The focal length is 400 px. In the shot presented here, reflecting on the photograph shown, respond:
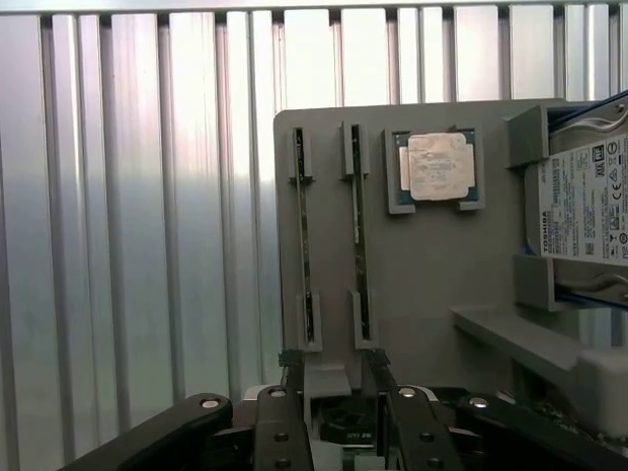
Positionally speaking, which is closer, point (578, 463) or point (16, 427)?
point (578, 463)

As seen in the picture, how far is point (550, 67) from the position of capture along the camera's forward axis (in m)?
0.28

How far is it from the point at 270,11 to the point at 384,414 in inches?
10.80

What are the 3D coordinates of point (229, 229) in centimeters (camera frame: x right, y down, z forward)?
(-5.9, -0.4, 28.0)

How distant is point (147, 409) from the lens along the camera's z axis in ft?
0.91

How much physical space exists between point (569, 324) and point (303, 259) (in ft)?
0.64

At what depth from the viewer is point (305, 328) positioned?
0.25 meters

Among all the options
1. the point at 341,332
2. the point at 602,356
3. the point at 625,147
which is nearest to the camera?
the point at 602,356

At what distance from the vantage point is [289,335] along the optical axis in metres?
0.28

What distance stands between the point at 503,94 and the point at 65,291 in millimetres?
341

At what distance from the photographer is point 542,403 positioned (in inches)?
9.71

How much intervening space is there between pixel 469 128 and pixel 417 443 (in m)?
0.23

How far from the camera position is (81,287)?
10.91 inches

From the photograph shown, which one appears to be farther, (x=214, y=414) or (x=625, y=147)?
(x=625, y=147)

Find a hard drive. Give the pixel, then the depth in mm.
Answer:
(592, 201), 206 mm

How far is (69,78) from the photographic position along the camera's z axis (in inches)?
10.89

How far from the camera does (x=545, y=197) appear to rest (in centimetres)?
24.6

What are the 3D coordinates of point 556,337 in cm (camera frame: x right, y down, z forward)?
(12.3, 5.2, 20.1)

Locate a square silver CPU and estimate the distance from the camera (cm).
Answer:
(435, 166), 26.0 cm
